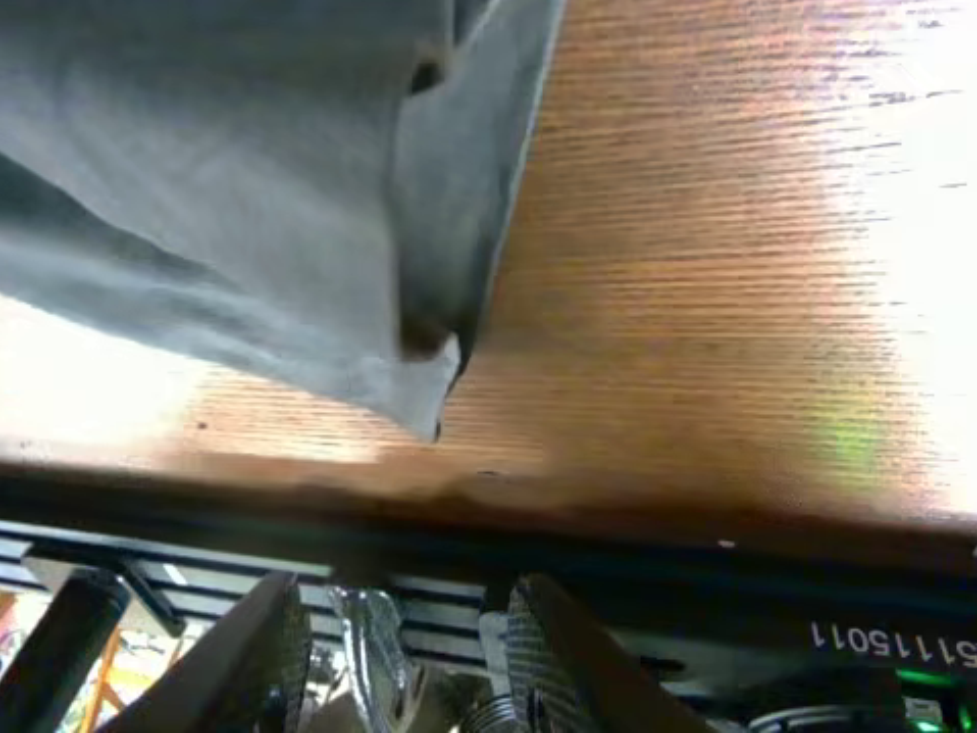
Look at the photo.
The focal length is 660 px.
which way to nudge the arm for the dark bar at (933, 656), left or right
Right.
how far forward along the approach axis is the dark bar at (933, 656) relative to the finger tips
33 millimeters.
